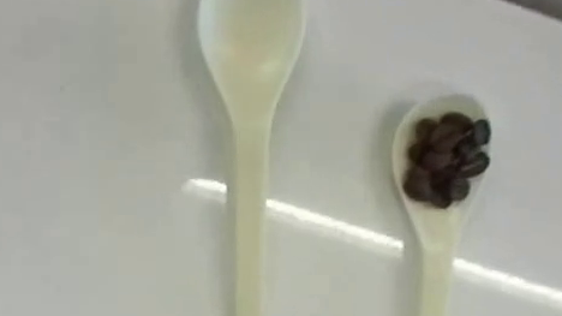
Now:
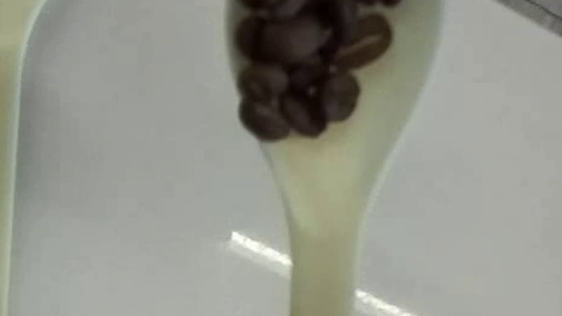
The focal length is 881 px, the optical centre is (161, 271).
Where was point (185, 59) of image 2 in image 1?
[380, 118]
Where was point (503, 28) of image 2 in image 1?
out of view
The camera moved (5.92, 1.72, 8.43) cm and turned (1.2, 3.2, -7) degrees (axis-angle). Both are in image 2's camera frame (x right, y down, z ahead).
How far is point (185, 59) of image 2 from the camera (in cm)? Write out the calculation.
Same point in image 1: (380, 118)
Lens distortion: small
Corrected for the turn = (380, 118) rotated by (-1.2, -3.2, 7) degrees = (343, 163)
Shift in x = 343 - 185 = 158 px
Pixels from centre = 343 - 161 = 182 px
Depth = (focal length · move right - pixels from centre · move ahead) / shift = (881 · 5.92 - 182 · 8.43) / 158 = (5215.52 - 1534.26) / 158 = 3681.26 / 158 = 23.3 cm
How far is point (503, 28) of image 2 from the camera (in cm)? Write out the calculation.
Same point in image 1: out of view, so can't triangulate
Depth ≈ 23.9 cm
